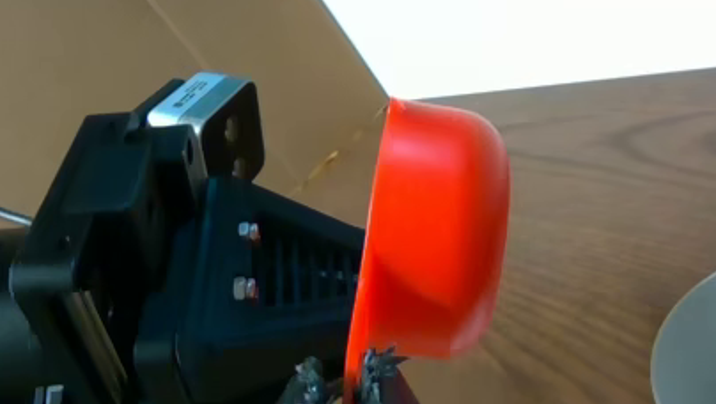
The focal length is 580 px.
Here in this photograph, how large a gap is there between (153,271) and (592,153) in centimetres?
49.6

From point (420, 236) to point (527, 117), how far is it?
0.611 m

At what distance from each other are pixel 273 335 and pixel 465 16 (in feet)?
2.218

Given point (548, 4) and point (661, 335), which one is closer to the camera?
point (661, 335)

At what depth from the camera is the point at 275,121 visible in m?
0.940

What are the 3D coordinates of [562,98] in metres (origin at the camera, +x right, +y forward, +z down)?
(0.229, 0.658, -0.116)

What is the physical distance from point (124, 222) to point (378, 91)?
0.923 m

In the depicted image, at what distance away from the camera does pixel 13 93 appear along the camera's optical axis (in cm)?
75.8

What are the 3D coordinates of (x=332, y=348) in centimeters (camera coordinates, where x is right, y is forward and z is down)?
(-0.6, 13.7, 3.5)

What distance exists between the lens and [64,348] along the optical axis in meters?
0.111

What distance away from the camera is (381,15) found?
869mm

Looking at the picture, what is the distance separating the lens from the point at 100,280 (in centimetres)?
11.6

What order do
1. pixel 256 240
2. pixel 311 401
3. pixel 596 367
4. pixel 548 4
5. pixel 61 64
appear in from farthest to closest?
pixel 61 64 > pixel 548 4 > pixel 596 367 > pixel 256 240 > pixel 311 401

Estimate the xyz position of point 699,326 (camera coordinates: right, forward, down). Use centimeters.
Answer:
(15.1, 25.8, 5.5)

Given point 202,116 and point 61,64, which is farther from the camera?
point 61,64

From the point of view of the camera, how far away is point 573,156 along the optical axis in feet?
1.823

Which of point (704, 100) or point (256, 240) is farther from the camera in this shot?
point (704, 100)

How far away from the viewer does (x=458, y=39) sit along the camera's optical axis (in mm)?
777

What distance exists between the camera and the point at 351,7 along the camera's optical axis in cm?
91.1

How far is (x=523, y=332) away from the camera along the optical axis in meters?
0.422

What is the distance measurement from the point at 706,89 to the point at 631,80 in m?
0.092

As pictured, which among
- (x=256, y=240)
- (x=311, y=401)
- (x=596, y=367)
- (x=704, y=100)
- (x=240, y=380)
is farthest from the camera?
(x=704, y=100)

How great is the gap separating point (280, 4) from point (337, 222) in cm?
83.4
